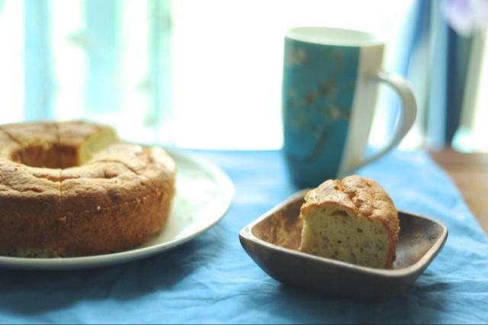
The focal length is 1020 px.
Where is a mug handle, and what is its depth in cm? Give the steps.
Position in the image: (403, 113)
Opposite edges: (379, 158), (402, 78)
Size in the image = √((402 - 379)² + (158 - 78)²) = 83 px
True size ≈ 6.6 cm
Depth = focal length · true size / size in the image = 1020 · 6.6 / 83 = 81.1 cm
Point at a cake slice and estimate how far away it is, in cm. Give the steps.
Position in the image: (351, 223)
Opposite edges: (303, 204), (397, 240)
Size in the image = √((397 - 303)² + (240 - 204)²) = 101 px
True size ≈ 6.5 cm
Depth = focal length · true size / size in the image = 1020 · 6.5 / 101 = 65.6 cm
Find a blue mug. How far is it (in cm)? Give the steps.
Position in the image: (334, 101)
Opposite edges: (323, 181), (341, 30)
Size in the image = √((341 - 323)² + (181 - 30)²) = 152 px
True size ≈ 12.3 cm
Depth = focal length · true size / size in the image = 1020 · 12.3 / 152 = 82.5 cm
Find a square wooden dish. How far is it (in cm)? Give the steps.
Position in the image: (337, 274)
Opposite edges: (242, 246), (430, 262)
Size in the image = √((430 - 242)² + (262 - 246)²) = 189 px
True size ≈ 11.9 cm
Depth = focal length · true size / size in the image = 1020 · 11.9 / 189 = 64.2 cm
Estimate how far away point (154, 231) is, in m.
0.720
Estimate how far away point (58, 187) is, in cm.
66.9
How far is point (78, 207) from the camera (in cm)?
66.3
